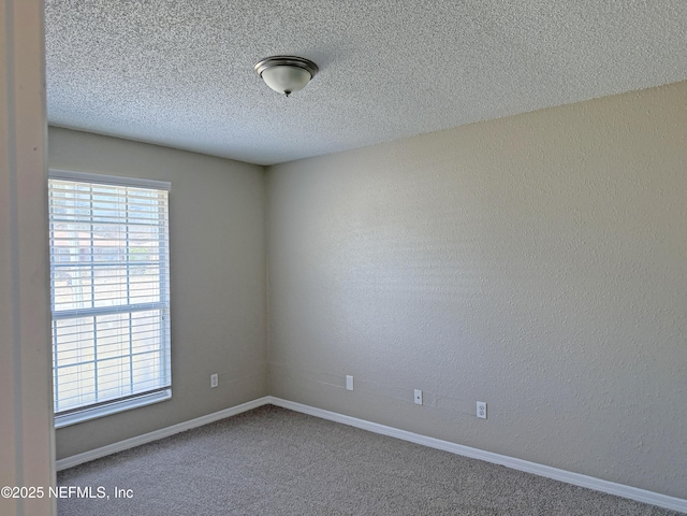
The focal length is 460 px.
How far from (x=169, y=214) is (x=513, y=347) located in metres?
2.90

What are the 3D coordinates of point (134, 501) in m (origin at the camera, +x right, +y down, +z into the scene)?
(-1.27, 1.47, 2.81)

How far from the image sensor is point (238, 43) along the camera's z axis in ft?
6.71

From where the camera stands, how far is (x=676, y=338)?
8.51 feet

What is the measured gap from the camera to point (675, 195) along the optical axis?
2.58 metres

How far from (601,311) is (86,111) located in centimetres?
344

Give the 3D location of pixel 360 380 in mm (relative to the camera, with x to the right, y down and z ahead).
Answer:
(144, 1052, 3998)

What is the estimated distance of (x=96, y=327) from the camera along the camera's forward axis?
3.44 meters

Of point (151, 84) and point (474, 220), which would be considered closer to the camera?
point (151, 84)

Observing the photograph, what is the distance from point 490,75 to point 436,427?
2504 mm

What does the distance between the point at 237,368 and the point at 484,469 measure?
239 cm

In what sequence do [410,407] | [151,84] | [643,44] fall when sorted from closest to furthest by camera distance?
[643,44] → [151,84] → [410,407]

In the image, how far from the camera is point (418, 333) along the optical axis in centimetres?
363

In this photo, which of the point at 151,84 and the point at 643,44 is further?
the point at 151,84

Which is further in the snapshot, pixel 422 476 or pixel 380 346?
pixel 380 346

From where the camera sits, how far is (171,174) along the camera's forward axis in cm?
393

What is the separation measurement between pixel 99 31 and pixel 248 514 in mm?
2556

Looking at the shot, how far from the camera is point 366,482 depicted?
3.00m

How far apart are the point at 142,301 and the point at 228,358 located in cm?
101

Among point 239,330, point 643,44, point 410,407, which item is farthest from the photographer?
point 239,330

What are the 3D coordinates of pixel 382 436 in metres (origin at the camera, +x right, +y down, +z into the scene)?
(0.32, 1.45, 3.75)

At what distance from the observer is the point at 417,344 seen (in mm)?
3639

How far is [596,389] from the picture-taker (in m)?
2.84
